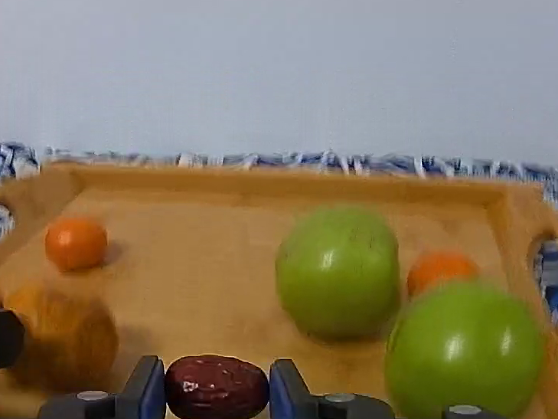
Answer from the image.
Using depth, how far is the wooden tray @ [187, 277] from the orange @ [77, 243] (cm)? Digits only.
6.5
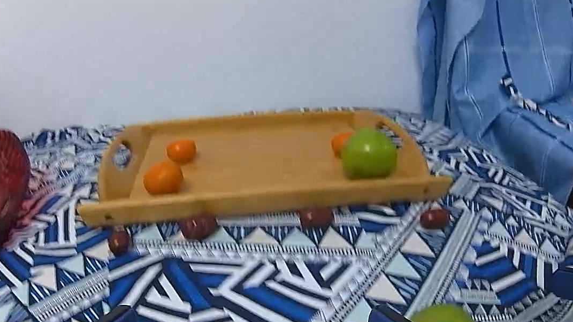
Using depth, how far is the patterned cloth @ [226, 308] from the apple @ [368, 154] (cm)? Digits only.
21.1
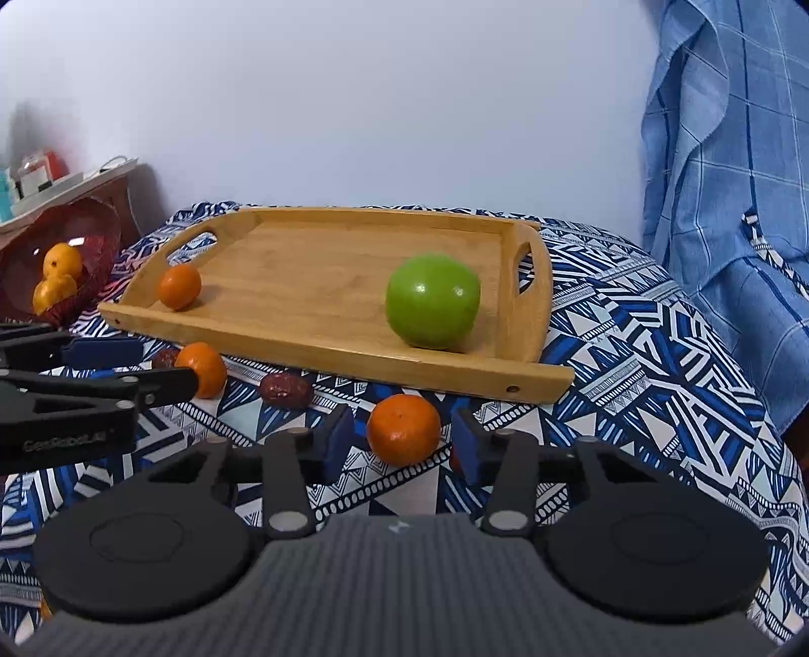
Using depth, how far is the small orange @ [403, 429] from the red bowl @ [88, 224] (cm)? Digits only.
51.4
